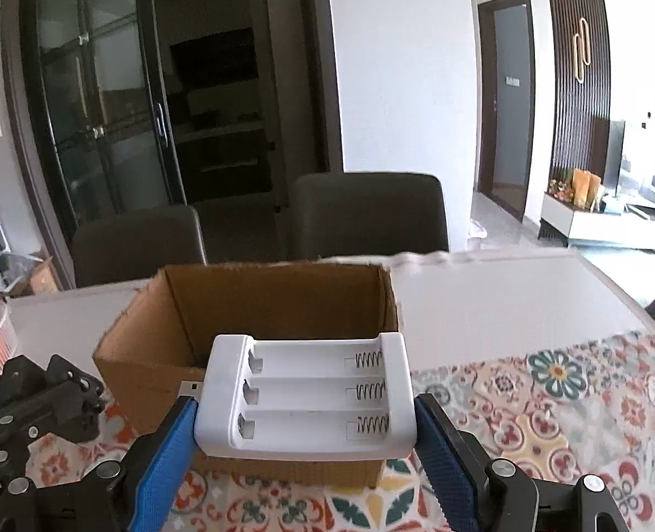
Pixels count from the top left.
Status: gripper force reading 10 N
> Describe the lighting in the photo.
The room is lit well enough to see clearly, with a bright area on the right and a darker doorway on the left.
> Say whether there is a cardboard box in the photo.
Yes, there is.
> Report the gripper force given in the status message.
The gripper force reading is 10 N.
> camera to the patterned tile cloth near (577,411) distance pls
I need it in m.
0.308 m
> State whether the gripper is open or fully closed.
The gripper is open, with its fingers apart on either side of a white object.
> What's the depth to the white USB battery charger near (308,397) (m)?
0.113 m
